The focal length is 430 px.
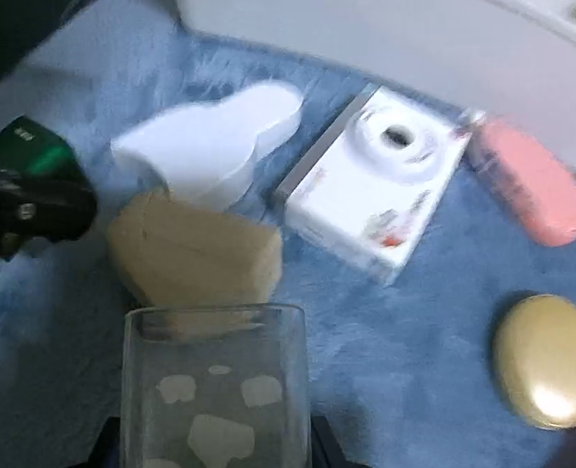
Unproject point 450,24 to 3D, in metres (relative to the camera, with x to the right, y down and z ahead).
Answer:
(0.081, -0.104, 0.184)

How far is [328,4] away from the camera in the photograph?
0.204 metres

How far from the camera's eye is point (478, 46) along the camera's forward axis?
0.610ft

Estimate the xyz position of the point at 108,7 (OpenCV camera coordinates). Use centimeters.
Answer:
(-13.0, -18.6, 28.8)

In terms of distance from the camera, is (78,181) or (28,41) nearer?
(78,181)

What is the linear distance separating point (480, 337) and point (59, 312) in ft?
0.558

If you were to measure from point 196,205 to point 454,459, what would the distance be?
0.131 meters

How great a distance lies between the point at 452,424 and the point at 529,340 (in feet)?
0.145

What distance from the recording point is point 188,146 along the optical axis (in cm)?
18.0

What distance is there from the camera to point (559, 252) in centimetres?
18.4

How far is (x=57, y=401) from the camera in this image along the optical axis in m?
0.135

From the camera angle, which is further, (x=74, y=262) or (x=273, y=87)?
(x=273, y=87)

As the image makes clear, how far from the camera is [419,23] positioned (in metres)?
0.192

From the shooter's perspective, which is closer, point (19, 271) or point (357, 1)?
point (19, 271)

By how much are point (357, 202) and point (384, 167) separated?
0.069ft

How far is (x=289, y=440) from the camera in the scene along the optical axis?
3.84 inches

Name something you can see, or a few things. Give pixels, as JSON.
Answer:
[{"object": "clear plastic box", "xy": [215, 431]}]

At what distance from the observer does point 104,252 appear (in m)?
0.169
